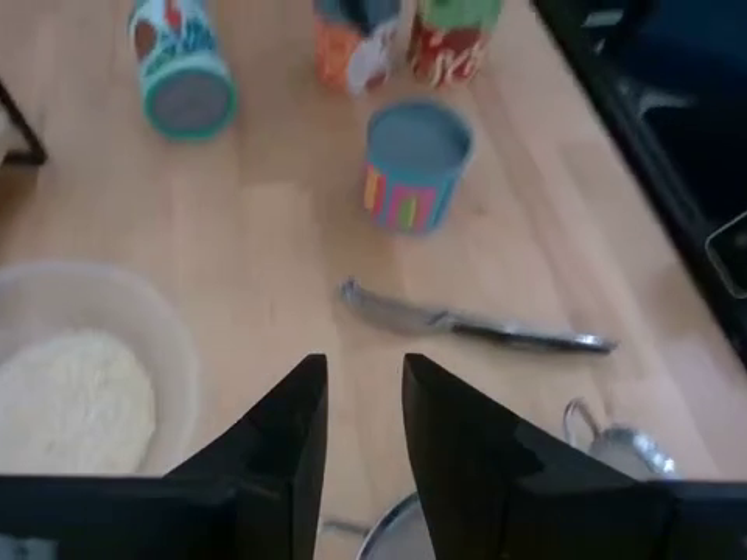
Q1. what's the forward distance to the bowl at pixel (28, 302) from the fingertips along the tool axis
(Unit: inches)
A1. Approx. 6.0 inches.

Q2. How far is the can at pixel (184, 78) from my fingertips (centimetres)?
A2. Approx. 27.8 centimetres.

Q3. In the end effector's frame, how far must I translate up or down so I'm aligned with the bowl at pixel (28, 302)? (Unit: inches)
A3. 1.8 inches down.

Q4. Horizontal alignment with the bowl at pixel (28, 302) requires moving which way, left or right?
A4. Left.

